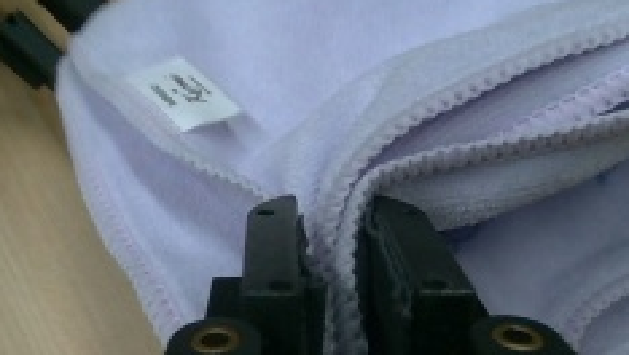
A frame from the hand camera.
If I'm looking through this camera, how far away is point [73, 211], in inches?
7.9 inches
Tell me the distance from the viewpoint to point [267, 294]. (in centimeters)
7.2 centimeters
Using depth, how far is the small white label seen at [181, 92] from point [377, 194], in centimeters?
6.7 centimeters
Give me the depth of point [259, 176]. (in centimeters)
12.4 centimeters
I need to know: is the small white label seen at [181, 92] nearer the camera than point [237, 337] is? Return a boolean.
false
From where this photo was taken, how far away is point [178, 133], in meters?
0.124 meters
